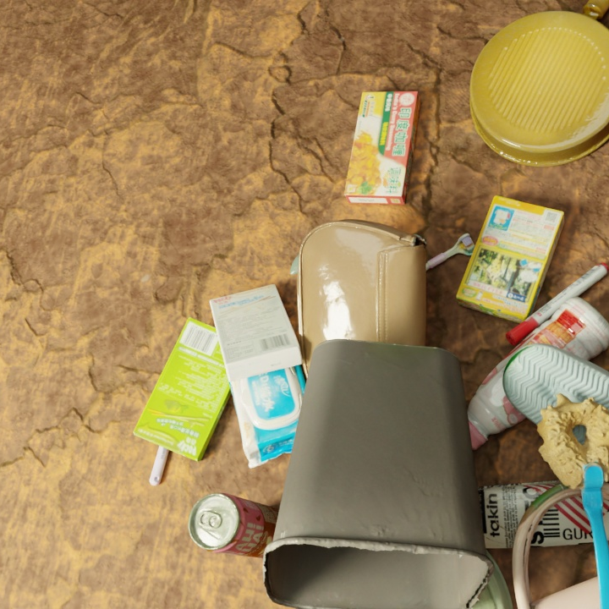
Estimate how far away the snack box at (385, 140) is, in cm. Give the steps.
Endpoints: (388, 91), (373, 203)
Physical size ≈ 14.8 cm
Size in pixels = √((388 − 373)² + (203 − 91)²) = 113 px
Focal length ≈ 780 px
Distance = focal length × physical size ÷ size in pixels = 780 × 14.8 ÷ 113 = 102.2 cm
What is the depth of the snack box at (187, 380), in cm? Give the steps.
Endpoints: (213, 326), (160, 447)
Physical size ≈ 16.0 cm
Size in pixels = √((213 − 160)² + (447 − 326)²) = 132 px
Distance = focal length × physical size ÷ size in pixels = 780 × 16.0 ÷ 132 = 94.5 cm
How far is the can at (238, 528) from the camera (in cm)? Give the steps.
Endpoints: (188, 525), (275, 525)
Physical size ≈ 9.2 cm
Size in pixels = 275 − 188 = 87 px
Distance = focal length × physical size ÷ size in pixels = 780 × 9.2 ÷ 87 = 82.5 cm
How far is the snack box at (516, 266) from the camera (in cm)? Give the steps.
Endpoints: (529, 203), (489, 314)
Physical size ≈ 13.9 cm
Size in pixels = √((529 − 489)² + (314 − 203)²) = 118 px
Distance = focal length × physical size ÷ size in pixels = 780 × 13.9 ÷ 118 = 91.9 cm
